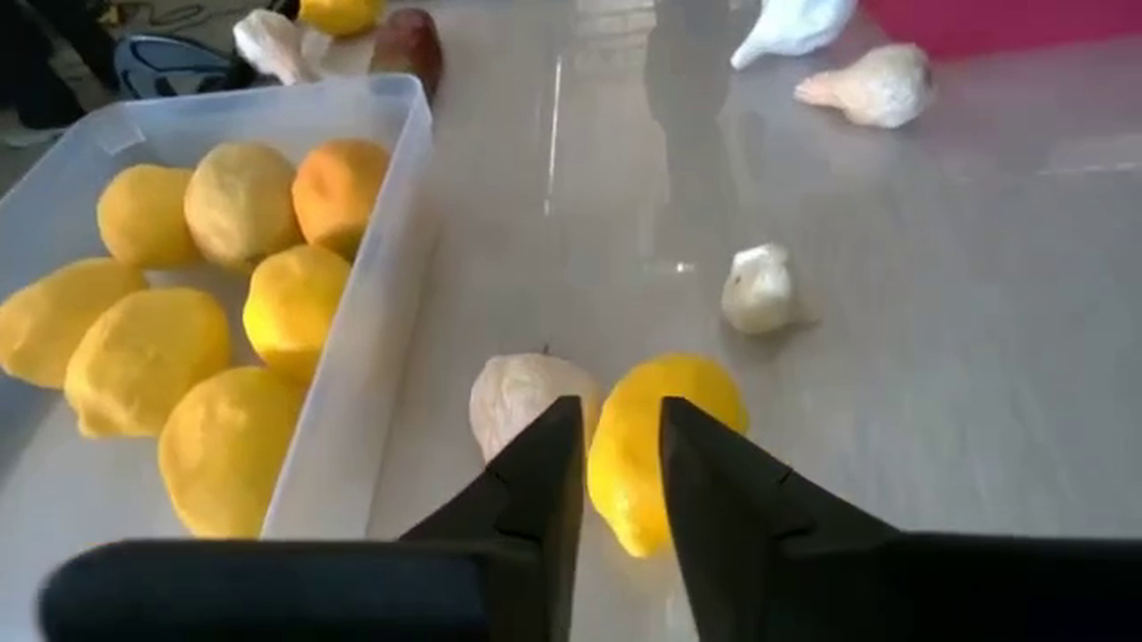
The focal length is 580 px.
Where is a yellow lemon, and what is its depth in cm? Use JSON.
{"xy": [298, 277], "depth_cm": 22.5}
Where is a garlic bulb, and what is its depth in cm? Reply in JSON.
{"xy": [521, 384], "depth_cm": 19.6}
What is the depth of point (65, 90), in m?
2.410
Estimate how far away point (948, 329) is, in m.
0.233
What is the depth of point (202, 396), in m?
0.198
